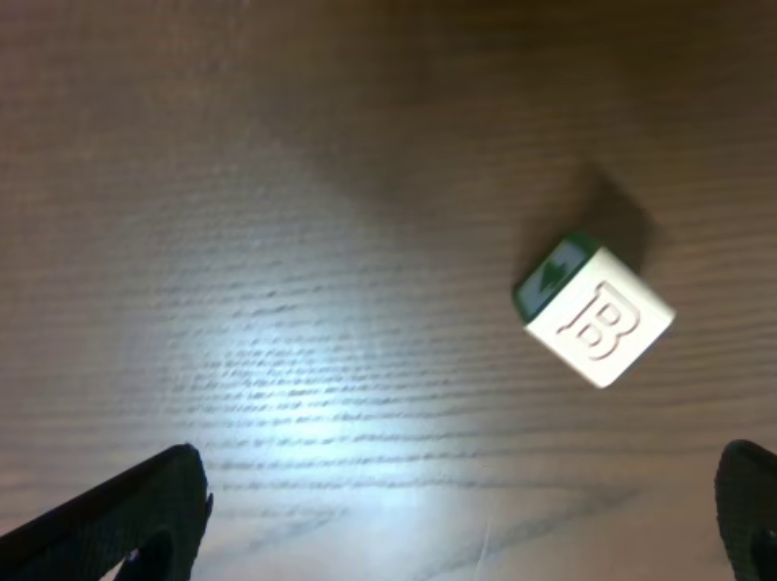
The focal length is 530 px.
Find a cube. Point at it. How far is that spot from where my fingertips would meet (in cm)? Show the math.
Where the fingertips would meet: at (451, 484), depth ≈ 9.5 cm
Cube: at (593, 314), depth ≈ 14.2 cm
Forward = object depth − fingertip depth = 14.2 − 9.5 = 4.7 cm
Right of the fingertips ≈ 3.8 cm
Down from the fingertips ≈ -2.8 cm
Distance = √(forward² + right² + down²) = √(4.7² + 3.8² + (-2.8)²) = 6.7 cm
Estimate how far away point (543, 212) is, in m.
0.165
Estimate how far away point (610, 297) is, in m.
0.141
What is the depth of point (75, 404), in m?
0.174
